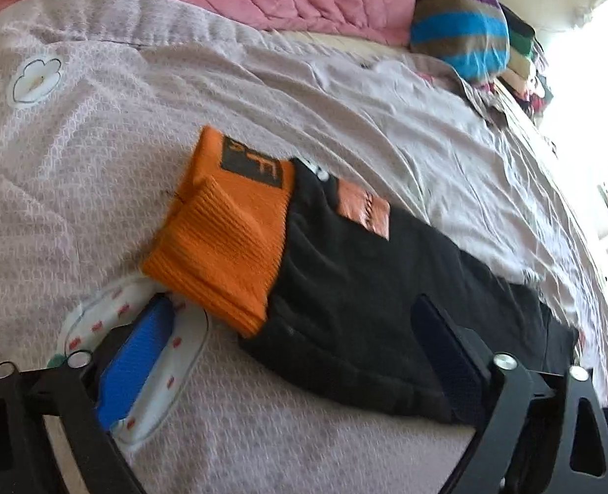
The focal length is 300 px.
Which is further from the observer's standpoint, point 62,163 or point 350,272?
point 350,272

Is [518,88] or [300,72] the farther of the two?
[518,88]

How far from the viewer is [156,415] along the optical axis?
8.9 cm

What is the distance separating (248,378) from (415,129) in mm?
270

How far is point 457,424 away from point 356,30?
0.49 metres

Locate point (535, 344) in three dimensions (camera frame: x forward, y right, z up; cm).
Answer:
(22.1, 22.3, -10.1)

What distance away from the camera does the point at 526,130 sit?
94.2 cm

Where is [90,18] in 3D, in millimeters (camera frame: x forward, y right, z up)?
(108, -129, 134)

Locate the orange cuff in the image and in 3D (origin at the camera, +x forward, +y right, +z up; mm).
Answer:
(222,247), at (109, -30, 0)

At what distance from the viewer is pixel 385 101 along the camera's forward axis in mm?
265

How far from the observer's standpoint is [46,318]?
7.5cm

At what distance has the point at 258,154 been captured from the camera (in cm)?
14.2

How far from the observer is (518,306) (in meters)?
0.23

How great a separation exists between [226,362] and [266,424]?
0.03 meters

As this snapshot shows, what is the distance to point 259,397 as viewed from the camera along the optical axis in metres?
0.11

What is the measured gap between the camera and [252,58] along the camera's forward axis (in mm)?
189

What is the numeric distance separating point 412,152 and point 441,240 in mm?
101

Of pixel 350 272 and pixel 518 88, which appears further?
pixel 518 88
